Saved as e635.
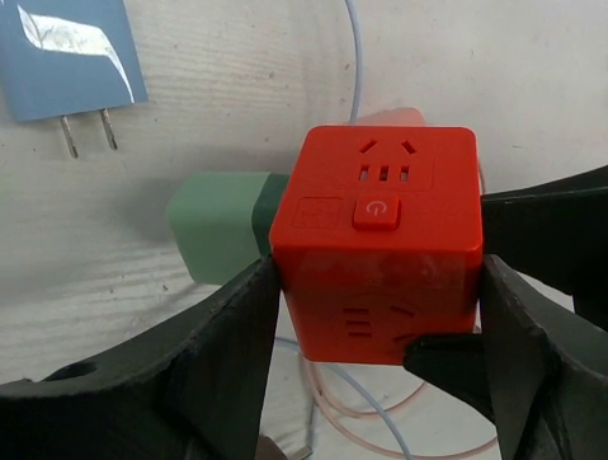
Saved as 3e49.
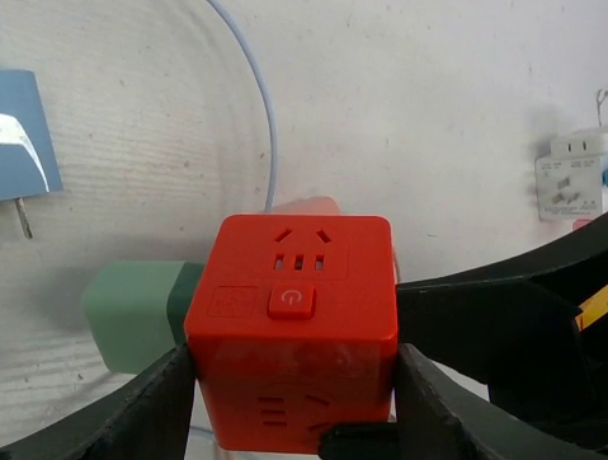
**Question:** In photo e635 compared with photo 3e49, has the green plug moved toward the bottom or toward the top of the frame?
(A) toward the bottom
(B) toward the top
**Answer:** B

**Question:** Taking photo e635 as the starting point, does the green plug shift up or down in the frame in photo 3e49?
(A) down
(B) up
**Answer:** A

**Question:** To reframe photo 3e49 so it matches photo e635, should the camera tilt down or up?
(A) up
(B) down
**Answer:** B

